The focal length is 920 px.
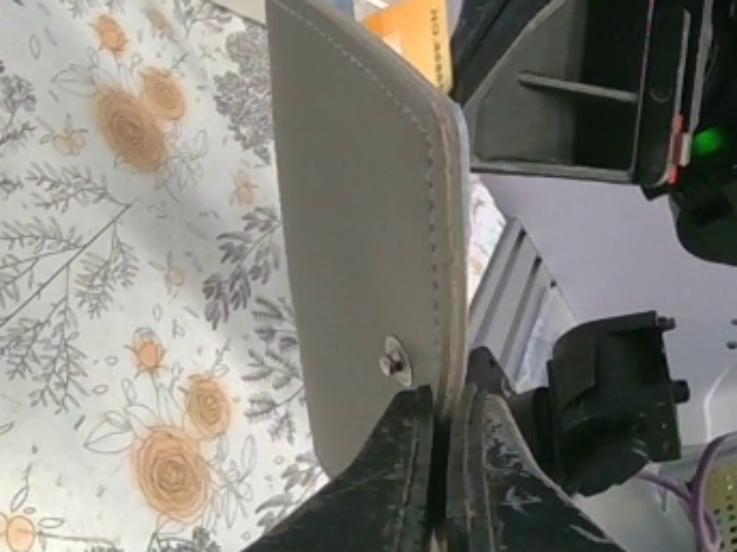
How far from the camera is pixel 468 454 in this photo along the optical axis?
109 mm

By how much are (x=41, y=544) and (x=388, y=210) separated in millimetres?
251

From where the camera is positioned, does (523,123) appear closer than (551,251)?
Yes

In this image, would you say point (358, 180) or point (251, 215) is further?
point (251, 215)

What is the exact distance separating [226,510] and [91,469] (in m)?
0.071

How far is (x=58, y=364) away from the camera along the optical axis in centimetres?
37.4

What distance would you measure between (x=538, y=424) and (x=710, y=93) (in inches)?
10.25

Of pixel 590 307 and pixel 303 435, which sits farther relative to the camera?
pixel 590 307

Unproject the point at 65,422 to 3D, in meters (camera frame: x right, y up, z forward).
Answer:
(-0.115, -0.057, 0.365)

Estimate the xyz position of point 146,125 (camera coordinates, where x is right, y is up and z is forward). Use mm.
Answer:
(-110, 75, 477)

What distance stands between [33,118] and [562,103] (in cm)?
26.3

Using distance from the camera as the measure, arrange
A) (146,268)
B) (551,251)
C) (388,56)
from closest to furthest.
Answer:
(388,56) < (146,268) < (551,251)

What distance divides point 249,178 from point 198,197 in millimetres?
50

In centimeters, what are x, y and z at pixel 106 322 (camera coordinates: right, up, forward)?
(-11.0, -2.0, 40.1)

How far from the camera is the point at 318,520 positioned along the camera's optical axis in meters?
0.090

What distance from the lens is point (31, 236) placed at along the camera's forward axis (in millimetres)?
389

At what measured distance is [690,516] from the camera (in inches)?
35.70

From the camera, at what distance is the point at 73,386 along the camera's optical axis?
0.376 m

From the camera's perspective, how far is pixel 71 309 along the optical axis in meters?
0.390

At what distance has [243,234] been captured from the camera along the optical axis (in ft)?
1.654

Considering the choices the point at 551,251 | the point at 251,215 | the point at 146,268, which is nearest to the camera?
the point at 146,268

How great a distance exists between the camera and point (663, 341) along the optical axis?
51.7 cm

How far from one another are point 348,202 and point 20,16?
0.341 metres
